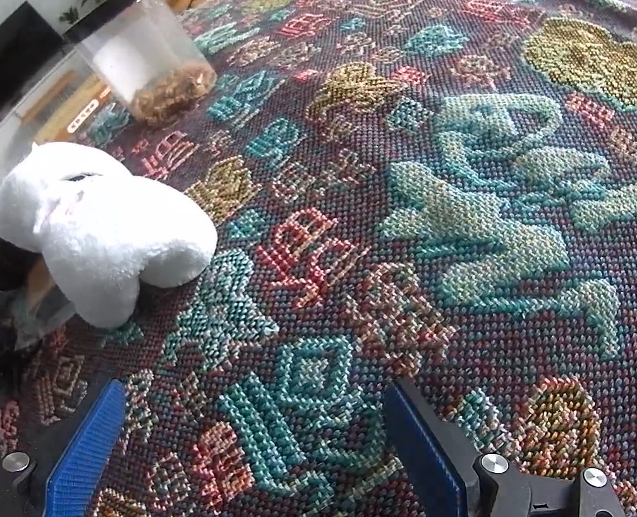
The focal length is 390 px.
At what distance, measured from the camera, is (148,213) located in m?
0.150

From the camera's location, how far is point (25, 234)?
0.172 m

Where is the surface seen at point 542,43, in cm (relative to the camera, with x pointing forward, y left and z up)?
(18.7, -14.6, 13.2)

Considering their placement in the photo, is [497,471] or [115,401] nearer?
[497,471]

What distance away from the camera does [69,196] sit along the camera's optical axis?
0.520 ft

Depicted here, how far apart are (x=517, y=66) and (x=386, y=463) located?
0.211 meters

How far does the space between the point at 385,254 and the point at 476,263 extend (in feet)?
0.120

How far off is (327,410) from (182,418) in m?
0.062

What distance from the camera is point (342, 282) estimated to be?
0.153 meters

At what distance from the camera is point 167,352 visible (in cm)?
16.6

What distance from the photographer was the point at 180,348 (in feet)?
0.539

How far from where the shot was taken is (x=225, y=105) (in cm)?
26.7

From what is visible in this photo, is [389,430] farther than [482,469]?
Yes

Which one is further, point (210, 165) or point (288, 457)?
point (210, 165)

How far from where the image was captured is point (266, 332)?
152 mm

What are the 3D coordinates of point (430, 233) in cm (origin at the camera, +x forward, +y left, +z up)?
(15.1, -4.5, 1.0)

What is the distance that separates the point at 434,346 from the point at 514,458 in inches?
1.85

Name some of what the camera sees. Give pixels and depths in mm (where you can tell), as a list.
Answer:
- clear jar [153,56]
- white plush toy [103,233]: 138 mm
